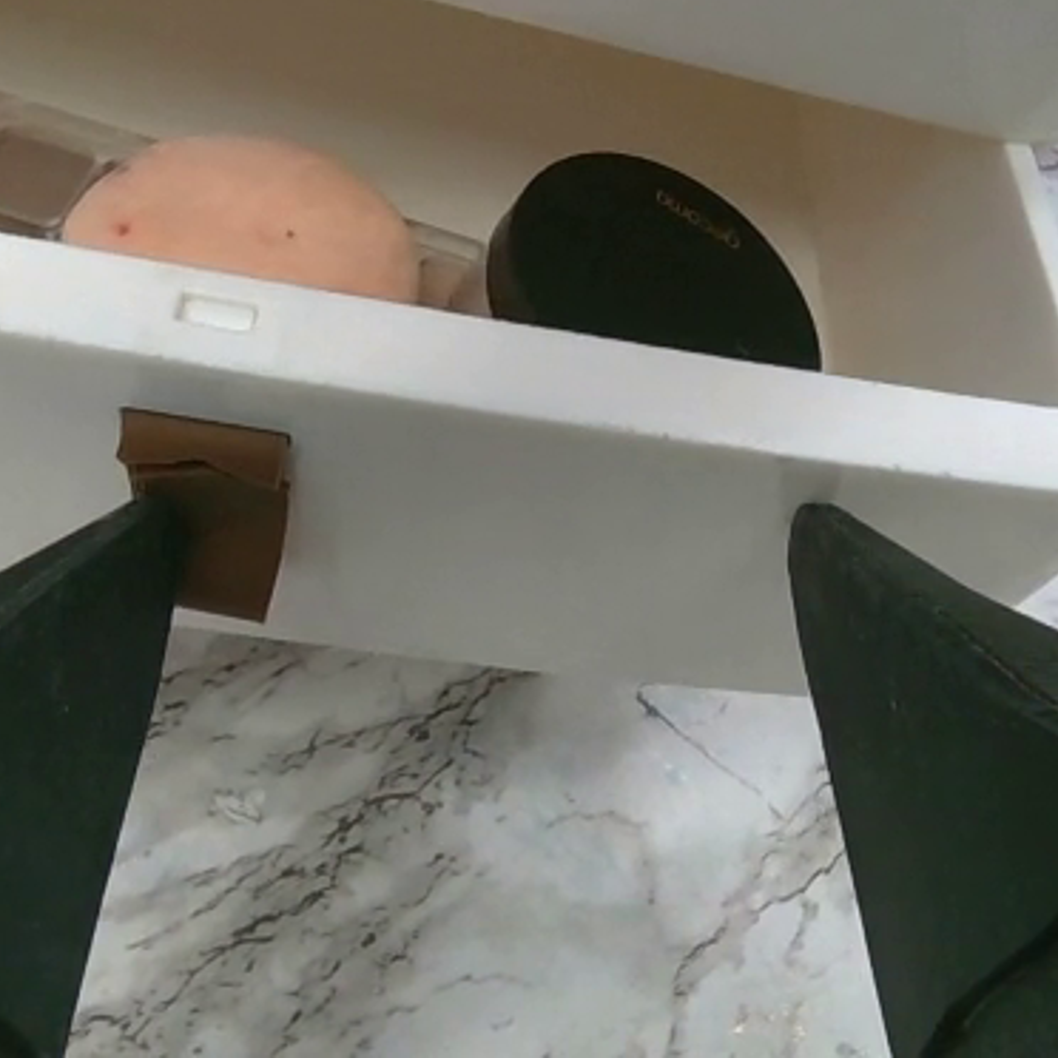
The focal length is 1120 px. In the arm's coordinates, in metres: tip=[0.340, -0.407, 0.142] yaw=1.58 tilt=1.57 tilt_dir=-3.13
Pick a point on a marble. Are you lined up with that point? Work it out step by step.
Marble: pixel (388, 857)
Going straight down, the gripper lands at: (482, 530)
Offset right in the picture: about 0.007 m (measured parallel to the ground, though from here the point appears left of the landing spot)
Offset up in the picture: about -0.005 m
Picture right, in the arm's axes = (cos(yaw), sin(yaw)) = (cos(1.58), sin(1.58)) = (-0.009, 1.000)
Picture up, in the arm's axes = (-sin(yaw), cos(yaw)) = (-1.000, -0.009)
Move = offset right * picture right + offset up * picture up = 0.007 * (-0.009, 1.000) + (-0.005) * (-1.000, -0.009) = (0.005, 0.007) m
Target = tip + move = (0.340, -0.407) + (0.005, 0.007) = (0.345, -0.400) m
Length of the move = sqrt(0.005^2 + 0.007^2) = 0.009 m
Lined up (within 0.02 m)? 0.009 < 0.02, so yes
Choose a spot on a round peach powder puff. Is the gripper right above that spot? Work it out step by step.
Round peach powder puff: pixel (248, 206)
Going straight down, the gripper lands at: (482, 530)
Offset right in the picture: about -0.040 m
Offset up in the picture: about 0.057 m
Picture right, in the arm's axes = (cos(yaw), sin(yaw)) = (cos(1.58), sin(1.58)) = (-0.009, 1.000)
Picture up, in the arm's axes = (-sin(yaw), cos(yaw)) = (-1.000, -0.009)
Move = offset right * picture right + offset up * picture up = -0.040 * (-0.009, 1.000) + 0.057 * (-1.000, -0.009) = (-0.057, -0.041) m
Target = tip + move = (0.340, -0.407) + (-0.057, -0.041) = (0.283, -0.448) m
Length of the move = sqrt((-0.057)^2 + (-0.041)^2) = 0.070 m
Lined up (within 0.02 m)? 0.070 >= 0.02, so no
